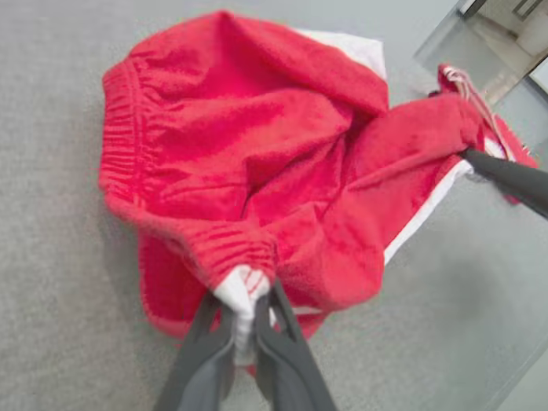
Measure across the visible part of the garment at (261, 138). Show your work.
Actual size ≈ 16.8 cm
Edge pixels: (172, 26), (380, 287)
Size in pixels = √((380 - 172)² + (287 - 26)²) = 334 px
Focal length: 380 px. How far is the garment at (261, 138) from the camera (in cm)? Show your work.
Distance from the camera = focal length × actual size / size in pixels = 380 × 16.8 / 334 = 19.1 cm
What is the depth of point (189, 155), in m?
0.188
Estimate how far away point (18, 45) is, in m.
0.217
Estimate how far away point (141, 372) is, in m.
0.158
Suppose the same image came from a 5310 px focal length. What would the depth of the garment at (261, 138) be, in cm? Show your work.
Distance from the camera = focal length × actual size / size in pixels = 5310 × 16.8 / 334 = 267.1 cm
